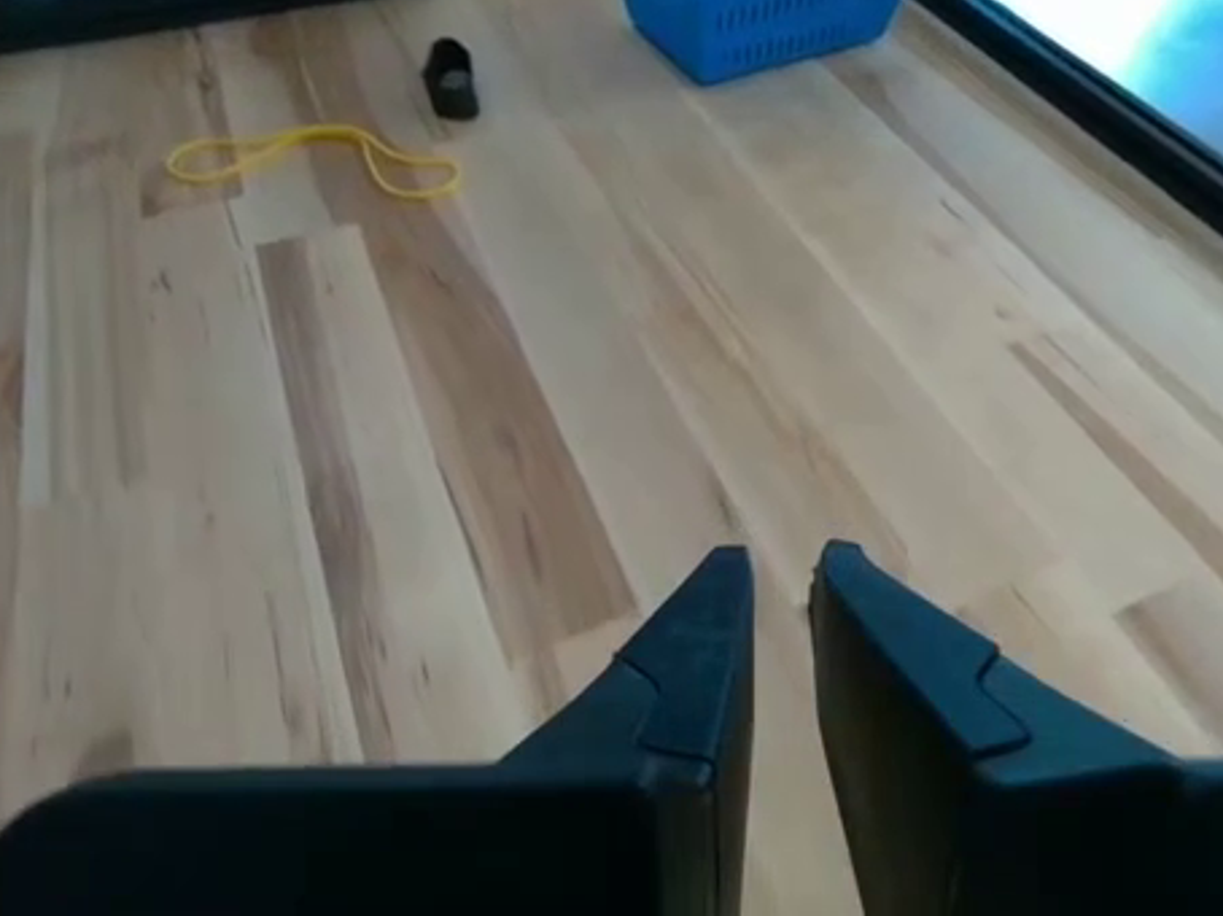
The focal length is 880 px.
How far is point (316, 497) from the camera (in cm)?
29.5
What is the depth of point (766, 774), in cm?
24.1
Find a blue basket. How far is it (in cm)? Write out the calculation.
Position in the image: (804, 12)
Endpoints: (631, 14), (890, 14)
Apparent size = 890 - 631 = 259 px
Real size ≈ 14.5 cm
Depth = focal length · real size / apparent size = 880 · 14.5 / 259 = 49.3 cm
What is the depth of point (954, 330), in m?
0.36
